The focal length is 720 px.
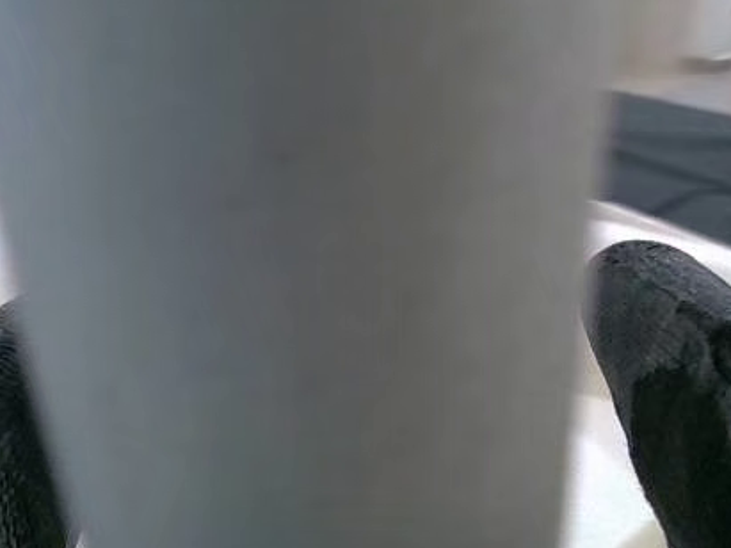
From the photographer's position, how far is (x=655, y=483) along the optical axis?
0.08 metres

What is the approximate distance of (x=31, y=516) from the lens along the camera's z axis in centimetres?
6.7

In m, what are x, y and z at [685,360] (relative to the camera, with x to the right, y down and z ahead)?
(0.032, 0.009, 0.077)

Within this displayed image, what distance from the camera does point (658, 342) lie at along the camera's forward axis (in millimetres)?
81

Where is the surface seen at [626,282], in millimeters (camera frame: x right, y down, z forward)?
(30, 1, 87)

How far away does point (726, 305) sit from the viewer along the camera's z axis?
0.08m

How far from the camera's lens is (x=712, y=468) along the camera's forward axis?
72 millimetres

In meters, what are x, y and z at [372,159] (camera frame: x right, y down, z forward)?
(0.000, -0.008, 0.051)

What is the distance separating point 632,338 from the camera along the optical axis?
86 mm

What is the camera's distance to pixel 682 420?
77mm

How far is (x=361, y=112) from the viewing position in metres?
0.05

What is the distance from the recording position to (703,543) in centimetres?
7.4

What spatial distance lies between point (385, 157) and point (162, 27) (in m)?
0.02
